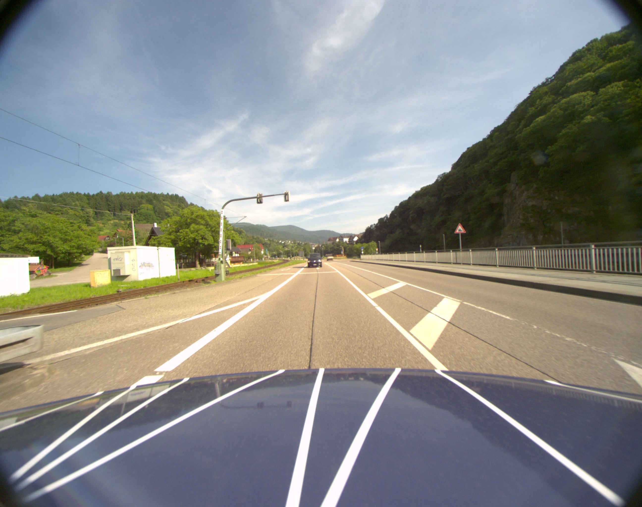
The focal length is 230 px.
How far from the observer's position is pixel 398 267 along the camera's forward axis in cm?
2225

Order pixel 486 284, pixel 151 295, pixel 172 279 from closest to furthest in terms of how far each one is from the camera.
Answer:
pixel 486 284, pixel 151 295, pixel 172 279

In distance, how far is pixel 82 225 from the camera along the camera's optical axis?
5658 centimetres

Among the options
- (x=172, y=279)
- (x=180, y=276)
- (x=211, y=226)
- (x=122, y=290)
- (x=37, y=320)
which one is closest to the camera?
(x=37, y=320)

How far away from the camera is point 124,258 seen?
18551 mm

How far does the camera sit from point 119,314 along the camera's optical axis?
7451 mm

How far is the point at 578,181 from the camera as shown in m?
57.3

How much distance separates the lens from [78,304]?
1002cm

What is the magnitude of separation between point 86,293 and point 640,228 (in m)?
88.6

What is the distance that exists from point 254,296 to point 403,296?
6126 millimetres

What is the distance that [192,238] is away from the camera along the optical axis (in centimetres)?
3853

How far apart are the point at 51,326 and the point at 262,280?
10315 mm

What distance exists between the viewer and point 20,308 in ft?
32.6

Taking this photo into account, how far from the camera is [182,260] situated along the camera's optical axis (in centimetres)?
4818

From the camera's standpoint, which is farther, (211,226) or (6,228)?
(6,228)

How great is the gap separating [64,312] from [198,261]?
39.6m

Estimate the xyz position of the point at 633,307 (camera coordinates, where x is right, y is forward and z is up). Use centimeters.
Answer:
(759, 550, -125)

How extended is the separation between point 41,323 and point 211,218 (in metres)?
39.1

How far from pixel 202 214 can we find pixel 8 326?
37647mm

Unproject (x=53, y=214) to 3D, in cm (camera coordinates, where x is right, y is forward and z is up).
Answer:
(-6411, 5387, 993)

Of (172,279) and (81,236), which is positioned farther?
(81,236)

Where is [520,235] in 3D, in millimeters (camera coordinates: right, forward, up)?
(56422, 64243, 5752)

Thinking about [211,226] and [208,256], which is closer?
[211,226]
